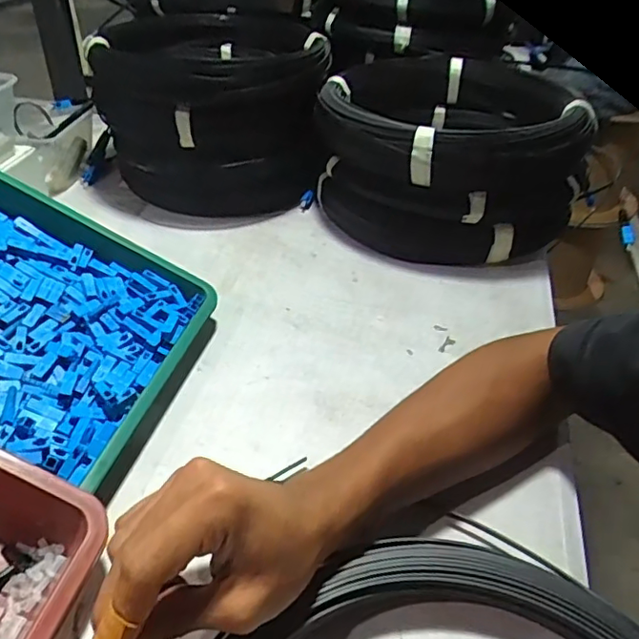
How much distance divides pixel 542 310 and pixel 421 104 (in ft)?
1.154

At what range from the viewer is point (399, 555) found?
1.065 ft

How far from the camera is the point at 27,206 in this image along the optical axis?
0.494 metres

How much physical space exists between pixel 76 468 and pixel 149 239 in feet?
1.067

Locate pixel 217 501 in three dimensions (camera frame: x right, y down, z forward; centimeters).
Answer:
(-4.6, 8.2, 25.6)

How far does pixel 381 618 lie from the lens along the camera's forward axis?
1.072 feet

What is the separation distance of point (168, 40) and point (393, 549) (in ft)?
2.342

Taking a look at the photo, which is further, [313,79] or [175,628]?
[313,79]

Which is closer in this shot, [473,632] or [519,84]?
[473,632]

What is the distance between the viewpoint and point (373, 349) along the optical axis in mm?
505

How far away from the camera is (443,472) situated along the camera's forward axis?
1.183 feet

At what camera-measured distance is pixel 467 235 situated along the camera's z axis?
1.894ft

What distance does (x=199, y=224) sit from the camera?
0.663 meters

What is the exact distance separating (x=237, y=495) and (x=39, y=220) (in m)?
0.355

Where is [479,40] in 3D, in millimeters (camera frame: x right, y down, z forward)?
(218, -381, 779)

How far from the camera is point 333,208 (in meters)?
0.650

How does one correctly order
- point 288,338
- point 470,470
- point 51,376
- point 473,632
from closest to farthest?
1. point 473,632
2. point 470,470
3. point 51,376
4. point 288,338

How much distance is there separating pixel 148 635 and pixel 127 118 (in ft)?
1.701

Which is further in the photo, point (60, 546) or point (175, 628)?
point (60, 546)

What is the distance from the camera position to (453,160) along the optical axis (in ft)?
1.726

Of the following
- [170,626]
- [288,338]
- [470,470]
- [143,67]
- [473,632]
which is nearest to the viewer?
[170,626]

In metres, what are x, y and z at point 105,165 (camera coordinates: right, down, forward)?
(-0.279, -0.201, 0.743)

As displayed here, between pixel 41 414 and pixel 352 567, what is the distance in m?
0.232
